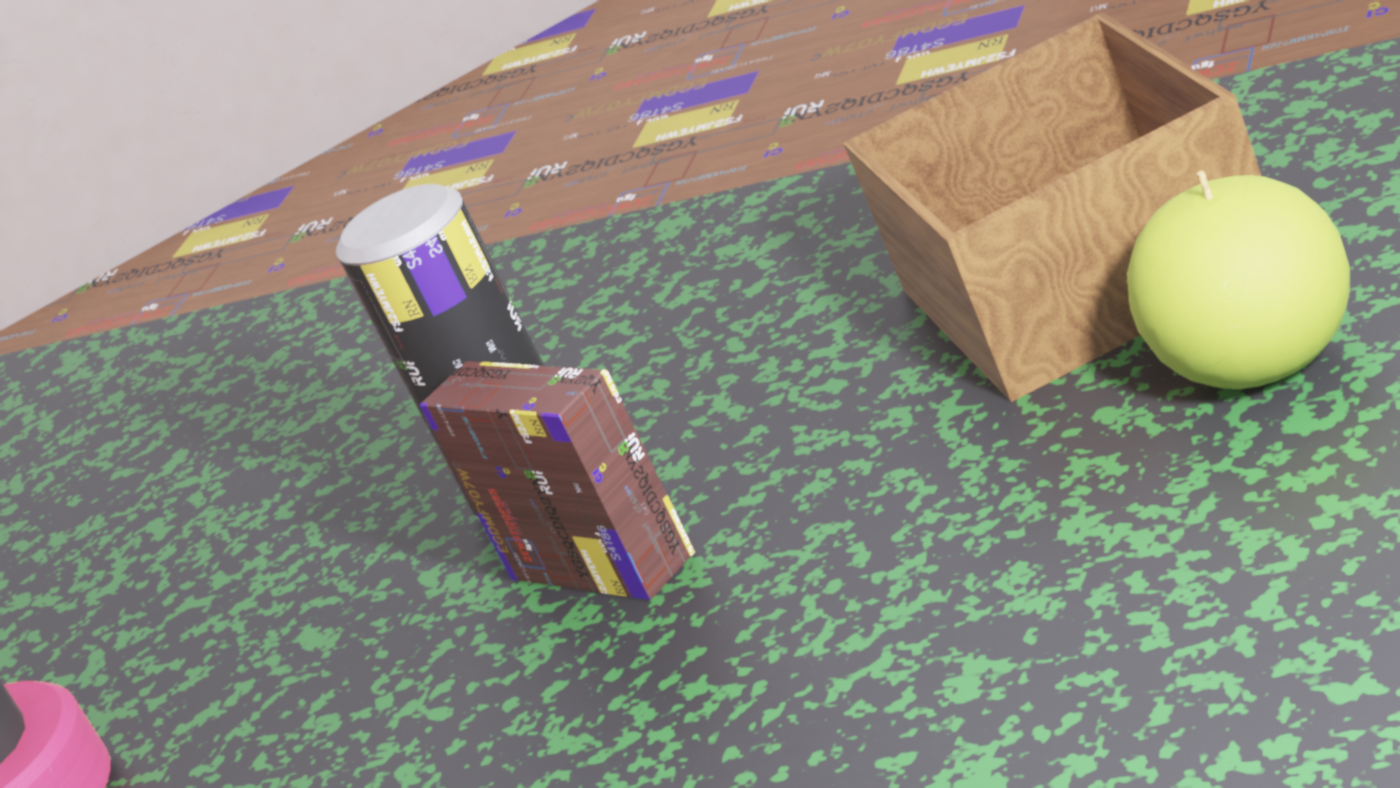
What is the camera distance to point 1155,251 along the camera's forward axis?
91.3cm

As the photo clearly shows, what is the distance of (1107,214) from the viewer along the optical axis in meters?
0.97

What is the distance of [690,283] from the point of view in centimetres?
118.3

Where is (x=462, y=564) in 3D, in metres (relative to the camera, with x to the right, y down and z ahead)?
(-0.095, 0.068, 1.051)

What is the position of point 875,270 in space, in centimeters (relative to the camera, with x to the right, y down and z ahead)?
(7.5, -5.3, 112.4)

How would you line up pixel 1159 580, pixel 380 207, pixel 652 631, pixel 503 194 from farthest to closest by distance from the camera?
pixel 503 194, pixel 380 207, pixel 652 631, pixel 1159 580

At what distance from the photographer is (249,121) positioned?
3675mm

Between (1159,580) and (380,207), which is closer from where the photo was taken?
(1159,580)

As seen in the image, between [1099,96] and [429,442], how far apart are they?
32.4 cm

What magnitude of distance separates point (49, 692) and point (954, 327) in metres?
0.38

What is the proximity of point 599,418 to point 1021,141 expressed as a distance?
24.3 centimetres

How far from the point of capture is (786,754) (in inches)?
33.98

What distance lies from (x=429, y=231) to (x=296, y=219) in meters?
2.60

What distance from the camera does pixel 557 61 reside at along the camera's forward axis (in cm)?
367.0

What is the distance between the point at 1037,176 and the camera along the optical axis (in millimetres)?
1091

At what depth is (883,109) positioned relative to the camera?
3110mm

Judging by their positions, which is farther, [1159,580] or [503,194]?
[503,194]

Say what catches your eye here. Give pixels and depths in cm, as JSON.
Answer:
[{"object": "box", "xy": [559, 477], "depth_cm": 95.8}]
